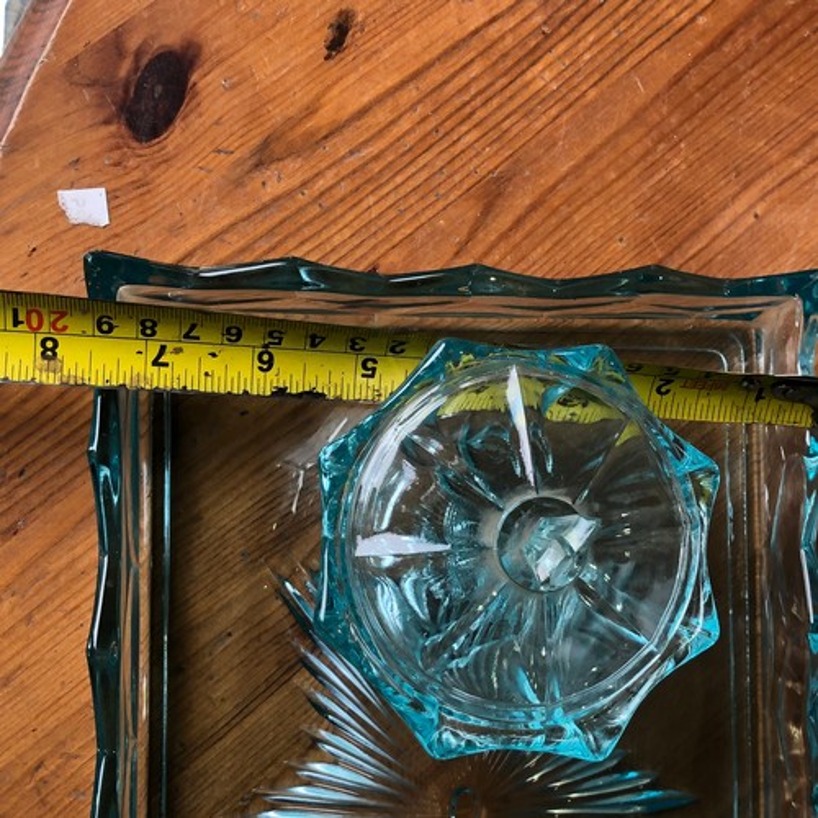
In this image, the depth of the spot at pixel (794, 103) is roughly 49.8 centimetres.
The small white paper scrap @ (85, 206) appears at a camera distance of 48.8 centimetres.
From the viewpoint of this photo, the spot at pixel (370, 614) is 43.8 centimetres away.
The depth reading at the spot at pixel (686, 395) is 46.2 centimetres.
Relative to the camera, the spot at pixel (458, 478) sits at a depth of 45.4 centimetres.
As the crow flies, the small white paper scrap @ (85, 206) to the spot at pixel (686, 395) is 15.6 centimetres.
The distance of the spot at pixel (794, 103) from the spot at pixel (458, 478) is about 13.6 centimetres.
